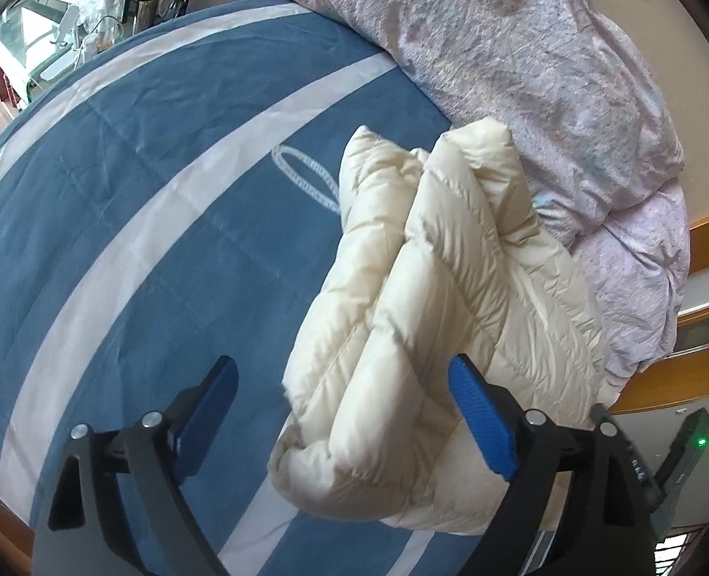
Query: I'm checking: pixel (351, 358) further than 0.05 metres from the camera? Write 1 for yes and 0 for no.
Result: 1
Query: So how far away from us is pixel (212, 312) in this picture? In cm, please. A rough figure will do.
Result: Around 13 centimetres.
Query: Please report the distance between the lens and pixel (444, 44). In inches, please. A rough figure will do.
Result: It's roughly 10 inches from the lens.
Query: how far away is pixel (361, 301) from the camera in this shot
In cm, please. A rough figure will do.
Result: About 13 centimetres from the camera.
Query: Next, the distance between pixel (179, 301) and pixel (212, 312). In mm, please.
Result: Estimated: 18 millimetres.
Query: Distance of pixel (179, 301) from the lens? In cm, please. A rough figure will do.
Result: The camera is 12 centimetres from pixel (179, 301).
